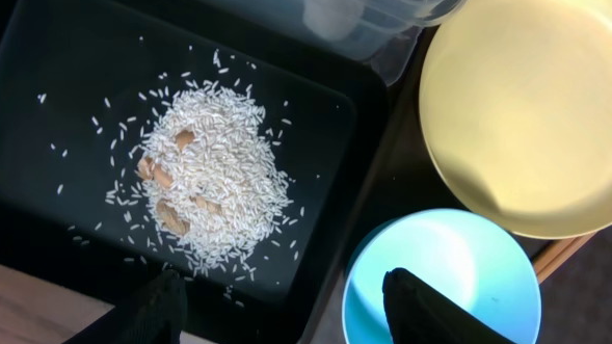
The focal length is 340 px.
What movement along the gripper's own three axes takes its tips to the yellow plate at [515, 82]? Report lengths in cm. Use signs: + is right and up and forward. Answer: [+17.0, +2.1, +17.5]
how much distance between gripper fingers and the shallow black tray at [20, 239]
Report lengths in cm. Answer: 21.1
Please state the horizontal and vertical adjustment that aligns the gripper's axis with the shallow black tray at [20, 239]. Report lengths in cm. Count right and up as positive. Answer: [-17.1, -6.6]
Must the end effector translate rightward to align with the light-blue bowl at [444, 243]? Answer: Yes.
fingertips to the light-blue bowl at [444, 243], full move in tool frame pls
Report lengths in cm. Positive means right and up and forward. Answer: [+11.6, -8.2, +12.2]
